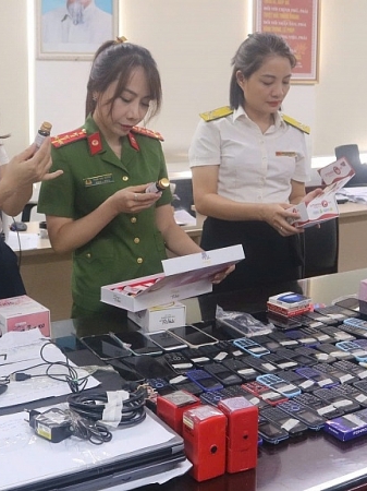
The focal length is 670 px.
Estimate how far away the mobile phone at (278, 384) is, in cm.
114.6
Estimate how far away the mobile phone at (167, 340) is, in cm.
137.3
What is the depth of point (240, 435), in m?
0.91
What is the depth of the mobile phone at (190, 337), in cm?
140.3
